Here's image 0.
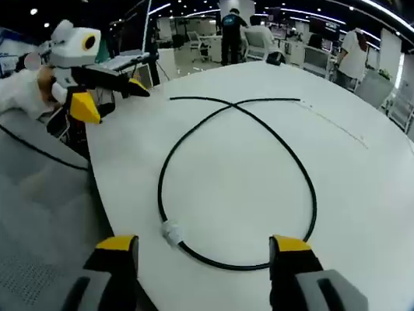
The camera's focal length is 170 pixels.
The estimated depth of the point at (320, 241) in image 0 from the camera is 17 centimetres.
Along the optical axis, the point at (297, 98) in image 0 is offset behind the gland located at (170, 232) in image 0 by 31 centimetres.
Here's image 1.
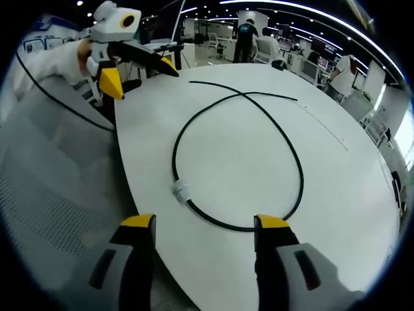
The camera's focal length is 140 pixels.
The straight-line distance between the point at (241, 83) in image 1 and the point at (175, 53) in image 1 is 40 centimetres.
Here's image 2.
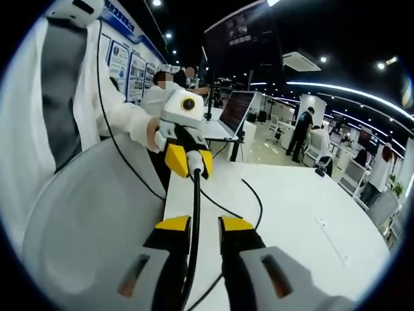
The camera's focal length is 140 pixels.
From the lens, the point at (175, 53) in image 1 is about 55 centimetres away.
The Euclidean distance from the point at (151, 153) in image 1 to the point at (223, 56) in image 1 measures 452 centimetres.
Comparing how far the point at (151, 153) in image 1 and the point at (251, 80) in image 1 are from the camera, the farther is the point at (251, 80) in image 1.
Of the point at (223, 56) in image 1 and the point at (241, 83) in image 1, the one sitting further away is the point at (223, 56) in image 1.
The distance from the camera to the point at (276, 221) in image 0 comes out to 20 centimetres.
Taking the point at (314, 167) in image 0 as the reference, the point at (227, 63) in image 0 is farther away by 299 centimetres.
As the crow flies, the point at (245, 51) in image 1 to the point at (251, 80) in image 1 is 309 centimetres.
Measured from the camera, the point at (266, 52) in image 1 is 179 centimetres away.
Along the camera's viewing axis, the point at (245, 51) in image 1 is 250 centimetres out.
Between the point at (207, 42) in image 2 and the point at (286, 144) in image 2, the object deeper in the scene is the point at (286, 144) in image 2.
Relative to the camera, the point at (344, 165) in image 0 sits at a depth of 26 centimetres.
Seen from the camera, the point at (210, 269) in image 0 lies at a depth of 16 centimetres.
